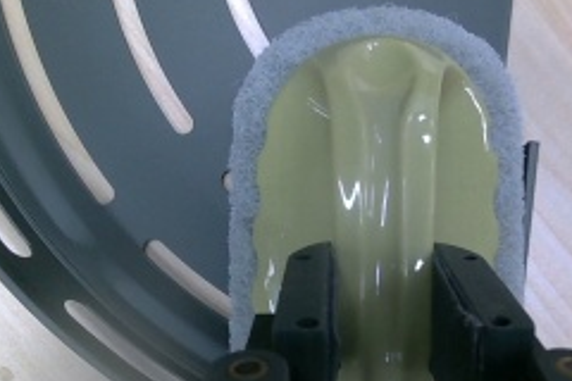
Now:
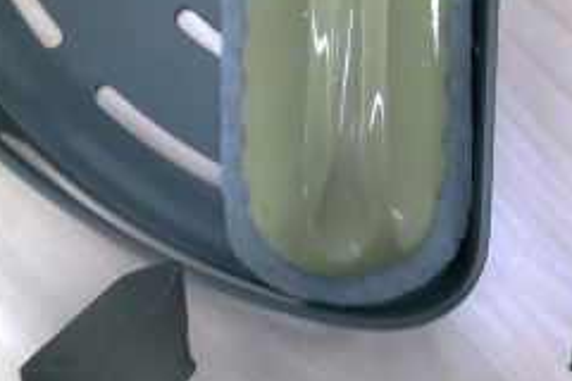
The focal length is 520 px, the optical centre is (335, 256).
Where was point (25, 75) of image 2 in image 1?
[78, 229]
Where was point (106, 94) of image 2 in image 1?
[155, 248]
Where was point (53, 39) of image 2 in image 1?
[106, 195]
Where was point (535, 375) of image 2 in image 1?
out of view
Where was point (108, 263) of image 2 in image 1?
out of view
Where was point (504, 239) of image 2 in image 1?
out of view
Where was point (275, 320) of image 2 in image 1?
out of view
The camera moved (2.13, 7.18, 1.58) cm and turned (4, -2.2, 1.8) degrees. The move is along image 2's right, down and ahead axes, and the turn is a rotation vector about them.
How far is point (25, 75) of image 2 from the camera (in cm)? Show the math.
Match in image 1: (78, 229)
Lens distortion: small
Without the rotation = (78, 229) rotated by (-4, 2.2, -1.8) degrees = (102, 273)
Shift in y = 273 - 75 = 198 px
Pixels from centre = 273 - 256 = 17 px
Depth = (focal length × move down - pixels from centre × move ahead) / shift = (520 × 7.18 - 17 × 1.58) / 198 = (3733.6 - 26.86) / 198 = 3706.74 / 198 = 18.7 cm
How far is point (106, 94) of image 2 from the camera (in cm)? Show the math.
Match in image 1: (155, 248)
Lens distortion: small
Without the rotation = (155, 248) rotated by (-4, 2.2, -1.8) degrees = (177, 289)
Shift in y = 289 - 94 = 195 px
Pixels from centre = 289 - 256 = 33 px
Depth = (focal length × move down - pixels from centre × move ahead) / shift = (520 × 7.18 - 33 × 1.58) / 195 = (3733.6 - 52.14) / 195 = 3681.46 / 195 = 18.9 cm
